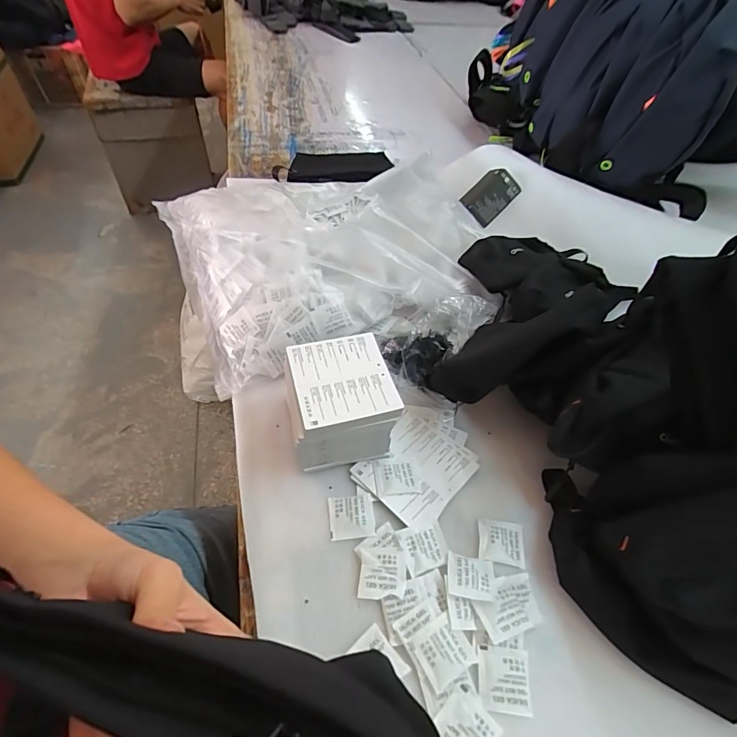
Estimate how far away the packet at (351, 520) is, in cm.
38.7
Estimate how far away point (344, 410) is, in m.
0.382
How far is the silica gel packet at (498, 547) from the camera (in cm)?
38.6
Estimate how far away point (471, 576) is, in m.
0.351
